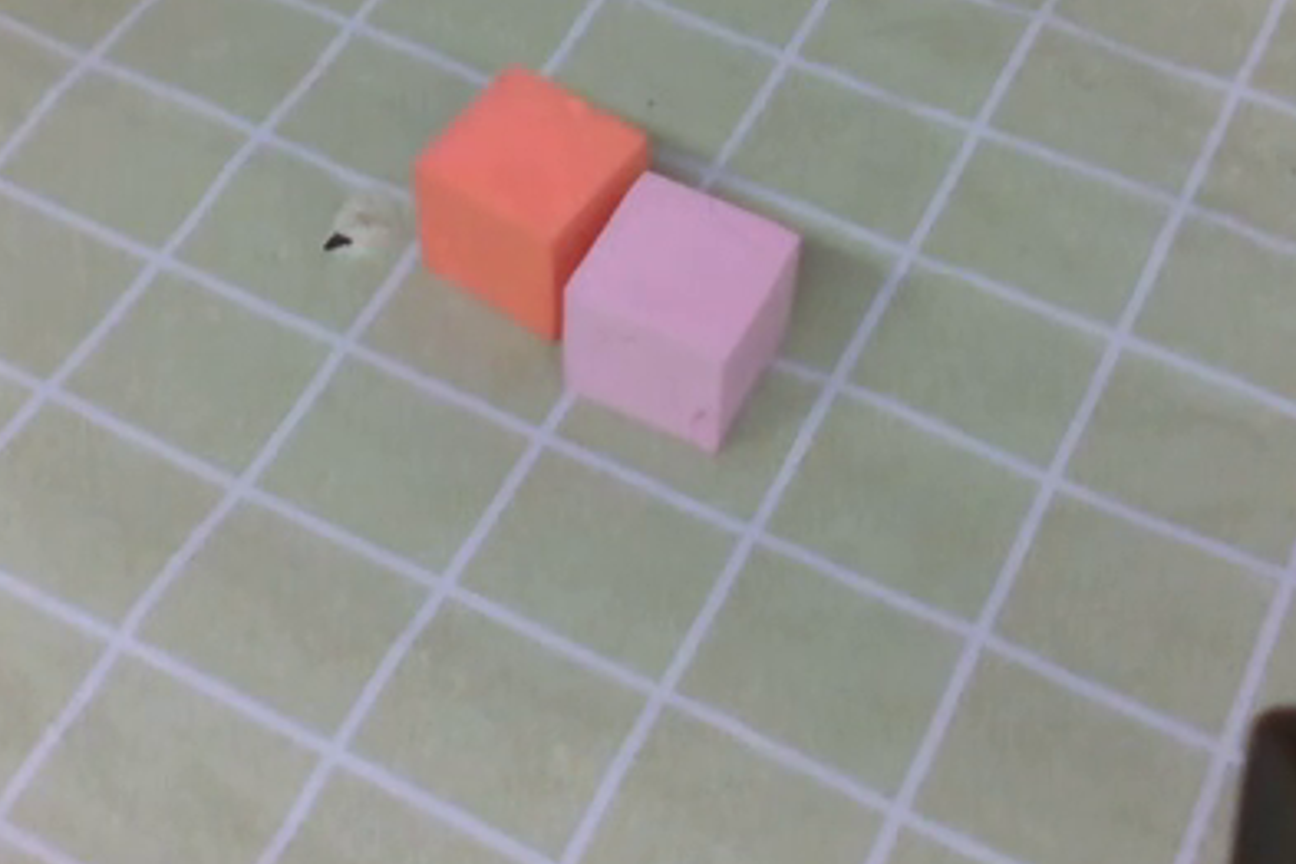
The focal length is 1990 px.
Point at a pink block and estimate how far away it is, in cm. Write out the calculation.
Location: (677, 305)
Endpoints: (631, 414), (724, 203)
Size in pixels = √((724 - 631)² + (414 - 203)²) = 231 px
True size ≈ 4.7 cm
Depth = focal length · true size / size in pixels = 1990 · 4.7 / 231 = 40.5 cm
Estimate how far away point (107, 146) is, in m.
0.46
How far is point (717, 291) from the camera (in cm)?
39.1
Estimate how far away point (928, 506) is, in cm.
40.1
